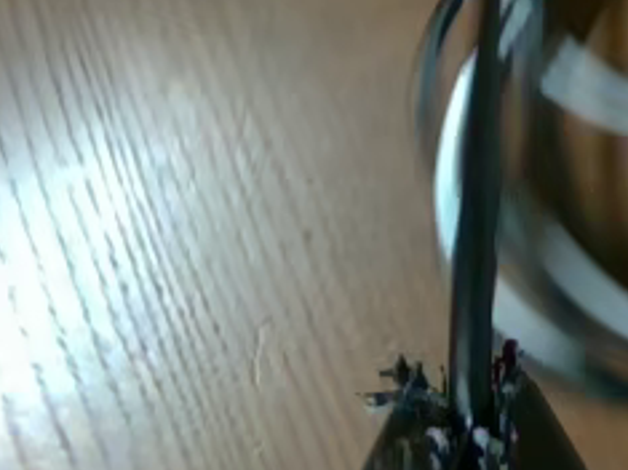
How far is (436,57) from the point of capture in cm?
20.3

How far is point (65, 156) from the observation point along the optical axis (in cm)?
22.2

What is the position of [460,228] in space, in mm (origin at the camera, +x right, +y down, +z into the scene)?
(35, -2, 204)

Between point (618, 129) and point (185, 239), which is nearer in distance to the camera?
point (618, 129)

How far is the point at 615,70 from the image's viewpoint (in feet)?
0.639

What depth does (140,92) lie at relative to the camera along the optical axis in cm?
21.7

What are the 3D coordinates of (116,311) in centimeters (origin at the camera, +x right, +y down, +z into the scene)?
(-4.7, 1.8, 22.2)

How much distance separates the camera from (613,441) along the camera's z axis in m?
0.201

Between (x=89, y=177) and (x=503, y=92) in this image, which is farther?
(x=89, y=177)

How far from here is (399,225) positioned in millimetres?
207

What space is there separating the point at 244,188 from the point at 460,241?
5.4 cm

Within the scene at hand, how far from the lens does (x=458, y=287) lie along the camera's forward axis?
20.7cm

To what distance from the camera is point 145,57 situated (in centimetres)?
21.6

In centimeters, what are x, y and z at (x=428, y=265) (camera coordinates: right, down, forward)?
(2.8, 0.7, 20.7)

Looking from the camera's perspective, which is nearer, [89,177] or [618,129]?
[618,129]

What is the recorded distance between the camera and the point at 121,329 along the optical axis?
0.729 feet

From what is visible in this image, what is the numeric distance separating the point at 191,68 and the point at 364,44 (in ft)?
0.140

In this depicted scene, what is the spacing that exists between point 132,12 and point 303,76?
0.148 feet

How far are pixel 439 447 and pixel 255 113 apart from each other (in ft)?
0.461

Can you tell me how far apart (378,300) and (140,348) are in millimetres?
59

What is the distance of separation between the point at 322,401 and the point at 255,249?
4.0cm
